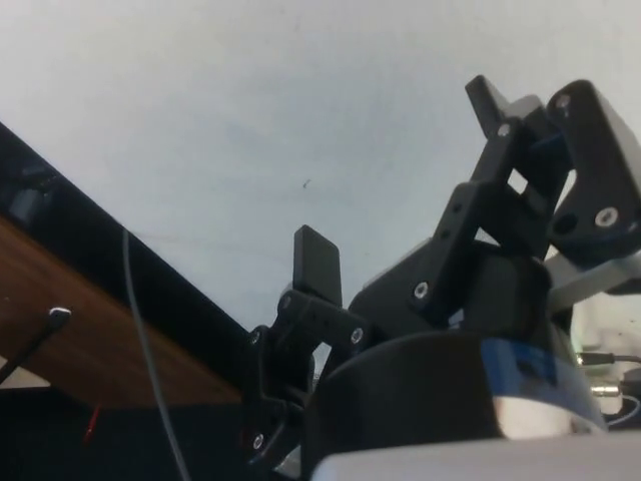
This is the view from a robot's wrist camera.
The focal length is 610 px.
Tell me the distance between the camera and the wooden floor at 109,347. 1.022 metres
the spot at pixel 400,44 further than 0.2 metres from cam yes
Depth estimate for the spot at pixel 71,437, please. 1.252 metres
Which has the larger distance to the camera, the spot at pixel 228,45 or the spot at pixel 52,179? the spot at pixel 52,179
which one is more distant the spot at pixel 232,49 or the spot at pixel 162,379 the spot at pixel 162,379
